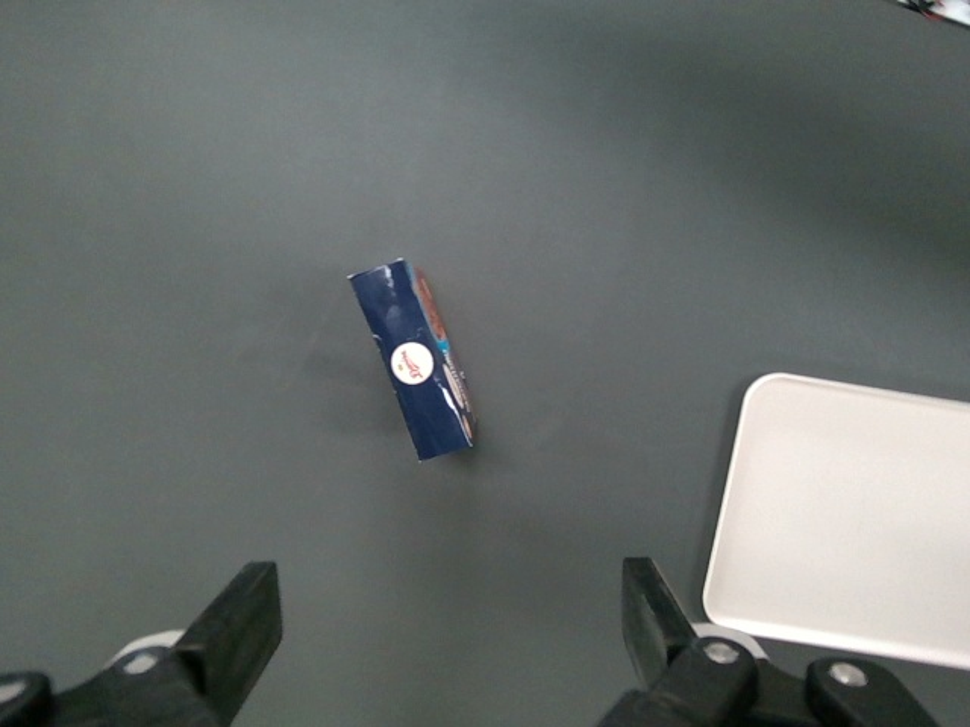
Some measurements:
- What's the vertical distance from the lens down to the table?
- 57.4cm
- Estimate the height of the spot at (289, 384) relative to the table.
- 0.0cm
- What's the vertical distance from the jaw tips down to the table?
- 41.6cm
